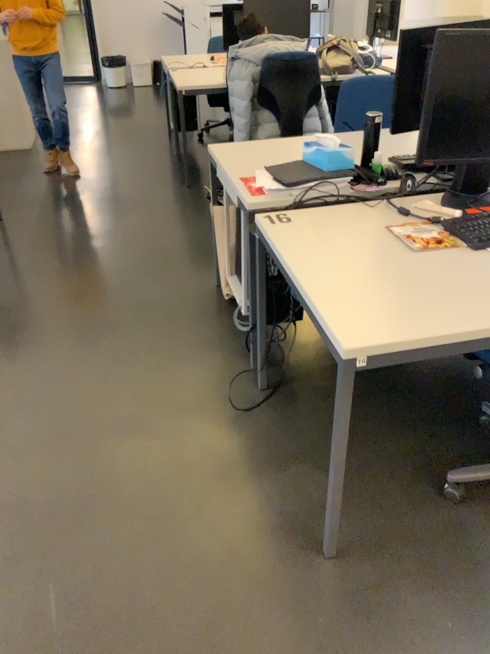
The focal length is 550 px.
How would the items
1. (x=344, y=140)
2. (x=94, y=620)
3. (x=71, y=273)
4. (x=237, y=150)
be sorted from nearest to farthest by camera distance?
(x=94, y=620) < (x=344, y=140) < (x=237, y=150) < (x=71, y=273)

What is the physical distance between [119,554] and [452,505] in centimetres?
101

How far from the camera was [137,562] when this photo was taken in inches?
61.1

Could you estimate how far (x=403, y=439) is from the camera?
6.34ft

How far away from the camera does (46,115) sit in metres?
4.36

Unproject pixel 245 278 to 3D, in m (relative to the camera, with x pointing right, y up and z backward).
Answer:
(0.00, 0.16, -2.10)

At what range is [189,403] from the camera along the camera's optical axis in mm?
2133

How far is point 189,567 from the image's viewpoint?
5.04 ft

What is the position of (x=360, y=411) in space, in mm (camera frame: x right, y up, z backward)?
(440, -347, -2080)

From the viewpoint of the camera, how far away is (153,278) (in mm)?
3021

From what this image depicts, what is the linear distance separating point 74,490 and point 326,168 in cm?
140

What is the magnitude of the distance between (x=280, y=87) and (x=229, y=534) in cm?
294

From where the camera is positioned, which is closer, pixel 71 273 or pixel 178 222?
pixel 71 273

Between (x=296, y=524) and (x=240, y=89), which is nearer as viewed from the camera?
(x=296, y=524)

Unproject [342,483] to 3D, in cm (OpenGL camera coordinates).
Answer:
(32, -53, -177)

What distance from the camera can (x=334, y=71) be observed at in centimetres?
409

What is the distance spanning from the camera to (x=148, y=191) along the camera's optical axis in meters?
4.22

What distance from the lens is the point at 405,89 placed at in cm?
210

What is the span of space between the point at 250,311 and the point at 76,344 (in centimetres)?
88

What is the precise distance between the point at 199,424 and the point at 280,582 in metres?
0.69

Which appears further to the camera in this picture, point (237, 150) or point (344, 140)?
point (237, 150)

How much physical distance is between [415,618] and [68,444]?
1242mm

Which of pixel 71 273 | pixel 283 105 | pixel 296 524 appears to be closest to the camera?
pixel 296 524
